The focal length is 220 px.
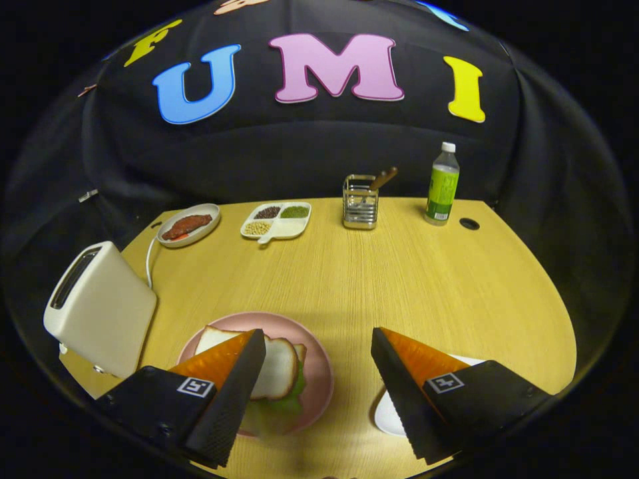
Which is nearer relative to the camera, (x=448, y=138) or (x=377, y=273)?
(x=377, y=273)

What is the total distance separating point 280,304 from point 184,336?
0.573 feet

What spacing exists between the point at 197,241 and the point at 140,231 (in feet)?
1.97

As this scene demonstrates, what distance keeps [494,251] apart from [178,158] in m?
0.93

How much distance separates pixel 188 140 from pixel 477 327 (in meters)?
0.87

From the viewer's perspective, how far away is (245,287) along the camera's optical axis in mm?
356

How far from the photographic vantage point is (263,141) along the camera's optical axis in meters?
0.55

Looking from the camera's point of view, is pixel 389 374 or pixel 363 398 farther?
pixel 363 398

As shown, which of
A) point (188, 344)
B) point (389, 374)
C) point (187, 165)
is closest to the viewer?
point (389, 374)

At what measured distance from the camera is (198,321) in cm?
29.2

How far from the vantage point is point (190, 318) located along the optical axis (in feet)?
0.97

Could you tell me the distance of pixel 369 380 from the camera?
0.20m

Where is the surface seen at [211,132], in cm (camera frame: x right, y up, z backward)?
(-32.0, 36.9, -51.8)

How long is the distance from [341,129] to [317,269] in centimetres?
42.7

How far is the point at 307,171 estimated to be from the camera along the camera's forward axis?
1.983 ft

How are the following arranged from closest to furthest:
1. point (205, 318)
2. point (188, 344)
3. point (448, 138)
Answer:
point (188, 344) → point (205, 318) → point (448, 138)

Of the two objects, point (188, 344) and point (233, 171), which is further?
point (233, 171)

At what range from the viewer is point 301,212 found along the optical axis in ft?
1.71

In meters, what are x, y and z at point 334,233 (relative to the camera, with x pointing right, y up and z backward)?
(0.032, 0.015, -0.461)

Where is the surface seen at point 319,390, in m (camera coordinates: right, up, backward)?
(-0.001, -0.192, -0.186)

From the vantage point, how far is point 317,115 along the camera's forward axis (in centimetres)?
49.2

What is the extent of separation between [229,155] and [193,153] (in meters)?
0.13

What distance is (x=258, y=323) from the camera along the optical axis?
265 mm
